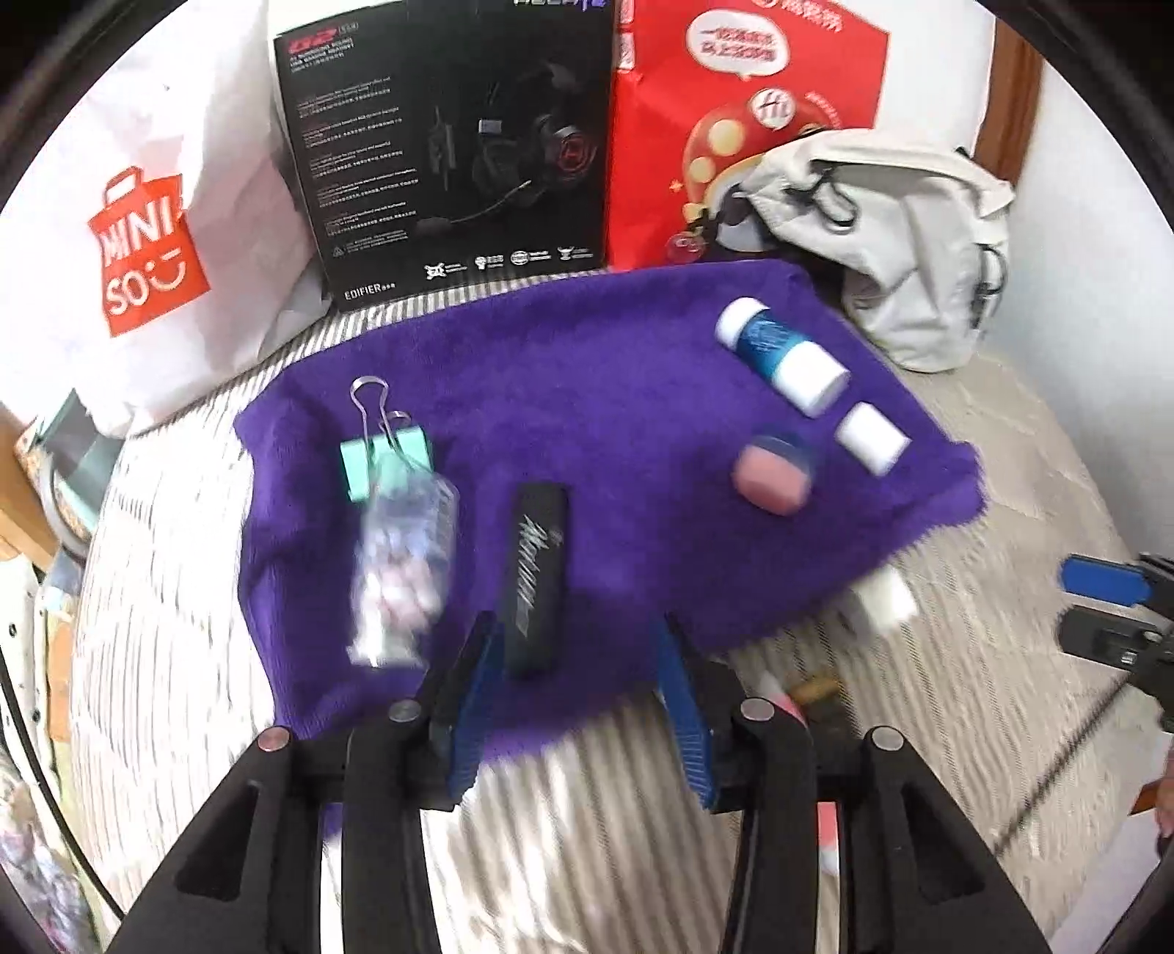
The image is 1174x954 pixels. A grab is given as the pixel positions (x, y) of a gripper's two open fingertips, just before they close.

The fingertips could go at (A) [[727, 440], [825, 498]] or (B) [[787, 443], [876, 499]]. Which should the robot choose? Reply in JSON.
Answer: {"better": "A", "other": "finger_hits_object"}

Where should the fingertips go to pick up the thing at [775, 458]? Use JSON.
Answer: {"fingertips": [[725, 445], [821, 507]]}

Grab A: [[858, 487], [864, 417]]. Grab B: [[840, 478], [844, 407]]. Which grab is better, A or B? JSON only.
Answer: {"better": "A", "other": "blocked"}

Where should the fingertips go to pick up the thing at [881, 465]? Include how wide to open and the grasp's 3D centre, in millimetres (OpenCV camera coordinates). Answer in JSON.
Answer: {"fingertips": [[833, 422], [892, 481]], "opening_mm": 47, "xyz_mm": [155, -32, 211]}

